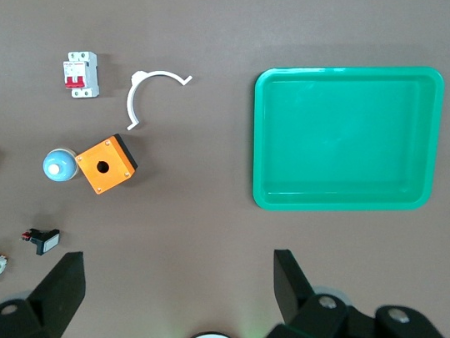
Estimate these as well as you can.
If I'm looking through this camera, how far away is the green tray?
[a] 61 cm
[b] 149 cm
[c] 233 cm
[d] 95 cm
a
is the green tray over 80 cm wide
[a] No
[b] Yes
a
